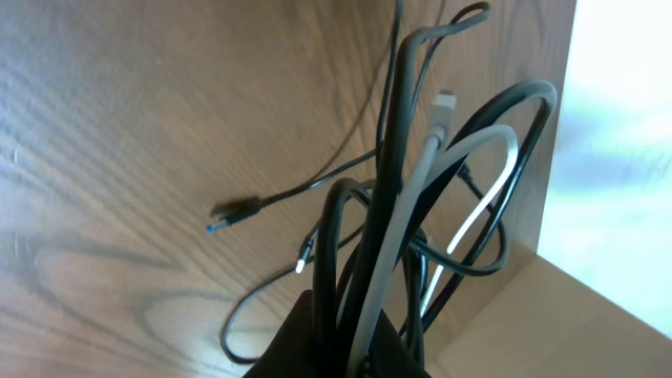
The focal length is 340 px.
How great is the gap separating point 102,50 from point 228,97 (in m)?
0.07

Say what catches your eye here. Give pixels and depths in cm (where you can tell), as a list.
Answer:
- white plug [444,102]
- blue-tipped plug [224,218]: 28.1 cm

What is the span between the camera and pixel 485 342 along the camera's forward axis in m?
0.87

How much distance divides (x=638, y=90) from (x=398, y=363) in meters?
0.56

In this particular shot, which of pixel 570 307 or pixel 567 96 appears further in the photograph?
pixel 570 307

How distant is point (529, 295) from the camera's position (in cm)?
89.8

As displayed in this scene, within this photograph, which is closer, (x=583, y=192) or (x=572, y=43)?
(x=572, y=43)

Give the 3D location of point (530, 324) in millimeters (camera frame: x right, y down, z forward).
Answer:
(487, 343, 856)

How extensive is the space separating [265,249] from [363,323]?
0.879 feet

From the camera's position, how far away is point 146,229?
24.7 cm

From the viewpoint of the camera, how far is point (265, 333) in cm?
39.8

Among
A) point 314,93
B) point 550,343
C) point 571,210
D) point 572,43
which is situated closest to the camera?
point 314,93

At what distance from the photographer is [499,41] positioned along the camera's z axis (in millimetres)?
368

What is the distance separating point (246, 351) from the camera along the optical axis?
15.52 inches

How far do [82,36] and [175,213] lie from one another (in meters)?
0.13

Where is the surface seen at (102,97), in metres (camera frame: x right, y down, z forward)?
(-0.133, -0.052, 0.190)

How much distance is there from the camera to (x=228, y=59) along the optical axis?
0.716 ft

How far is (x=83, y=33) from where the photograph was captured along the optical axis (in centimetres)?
17.2
